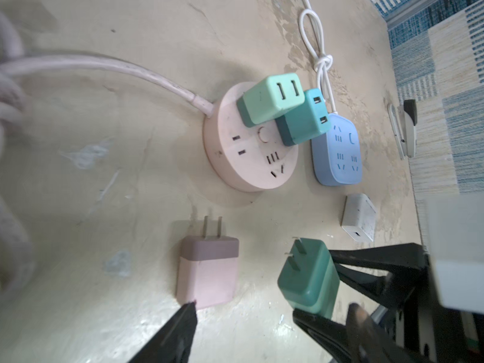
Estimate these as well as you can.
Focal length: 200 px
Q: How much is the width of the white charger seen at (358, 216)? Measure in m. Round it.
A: The true width of the white charger seen at (358, 216) is 0.06 meters.
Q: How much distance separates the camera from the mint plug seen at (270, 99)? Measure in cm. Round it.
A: From the viewpoint of this photo, the mint plug seen at (270, 99) is 16 centimeters away.
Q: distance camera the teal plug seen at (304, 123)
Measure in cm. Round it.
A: Looking through the camera, the teal plug seen at (304, 123) is about 19 centimeters away.
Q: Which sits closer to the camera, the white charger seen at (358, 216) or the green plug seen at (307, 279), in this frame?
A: For the white charger seen at (358, 216) versus the green plug seen at (307, 279), closer to the camera is the green plug.
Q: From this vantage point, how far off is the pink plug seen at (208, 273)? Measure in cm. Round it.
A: Looking through the camera, the pink plug seen at (208, 273) is about 15 centimeters away.
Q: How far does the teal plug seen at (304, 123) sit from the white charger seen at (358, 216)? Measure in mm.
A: Measured in 3D, the distance from the white charger seen at (358, 216) to the teal plug seen at (304, 123) is 189 millimeters.
